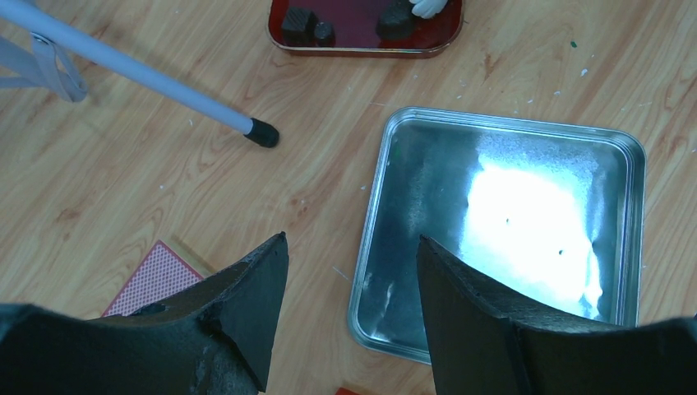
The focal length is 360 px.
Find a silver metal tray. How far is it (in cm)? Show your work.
Position in the image: (519, 189)
Opposite edges: (364, 228), (640, 260)
Size in pixels = √((640 − 364)² + (260 − 228)²) = 278 px
Physical size ≈ 19.1 cm
Distance = focal length × physical size ÷ size in pixels = 360 × 19.1 ÷ 278 = 24.7 cm
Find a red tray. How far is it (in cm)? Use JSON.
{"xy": [352, 16], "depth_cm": 31.7}
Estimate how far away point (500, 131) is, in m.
0.27
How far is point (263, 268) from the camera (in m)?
0.11
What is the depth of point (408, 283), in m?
0.26
